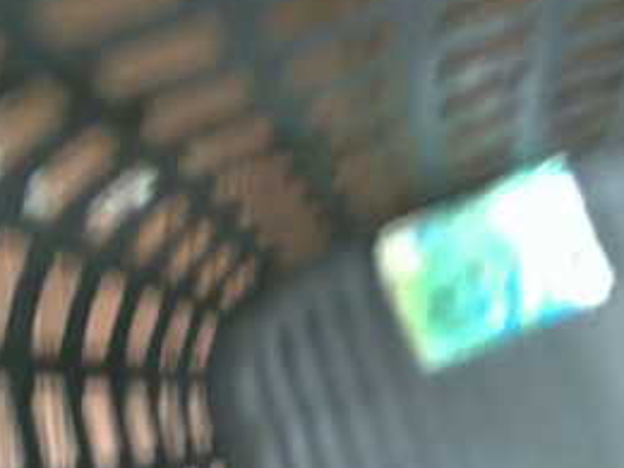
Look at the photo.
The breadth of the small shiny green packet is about 5.1 cm.
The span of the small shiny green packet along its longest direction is 7.8 cm.
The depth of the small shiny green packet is 28.2 cm.
